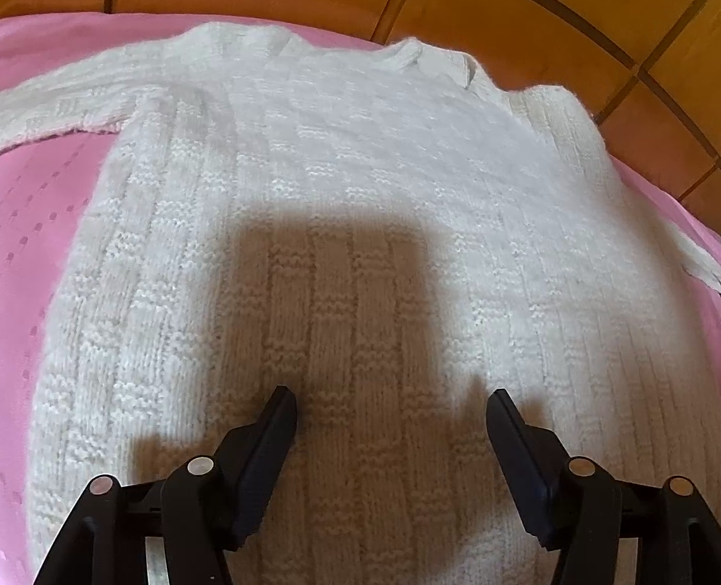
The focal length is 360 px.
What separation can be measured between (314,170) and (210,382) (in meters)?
0.112

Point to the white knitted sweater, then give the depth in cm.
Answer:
[369,241], 15.7 cm

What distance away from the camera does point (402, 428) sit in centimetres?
11.7

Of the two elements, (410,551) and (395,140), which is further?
(395,140)

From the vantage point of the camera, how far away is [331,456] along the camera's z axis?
0.106 meters

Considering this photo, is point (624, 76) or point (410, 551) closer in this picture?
point (410, 551)

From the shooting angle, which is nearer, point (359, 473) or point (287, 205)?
point (359, 473)

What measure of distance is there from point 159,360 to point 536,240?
197 mm

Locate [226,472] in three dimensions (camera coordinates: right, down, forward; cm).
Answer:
(-3.1, 4.0, 7.2)

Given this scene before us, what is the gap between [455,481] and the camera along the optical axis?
0.110 metres

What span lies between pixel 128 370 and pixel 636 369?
24.2 cm

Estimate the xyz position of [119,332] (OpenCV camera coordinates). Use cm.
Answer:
(-8.2, 1.3, 10.4)

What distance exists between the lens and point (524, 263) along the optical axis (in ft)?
0.587

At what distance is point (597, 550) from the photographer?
0.042m

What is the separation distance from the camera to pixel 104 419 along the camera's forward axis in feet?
0.292

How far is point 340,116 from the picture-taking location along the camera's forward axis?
0.208 meters

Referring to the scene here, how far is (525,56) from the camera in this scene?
43.1 cm

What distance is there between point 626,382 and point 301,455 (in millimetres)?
169
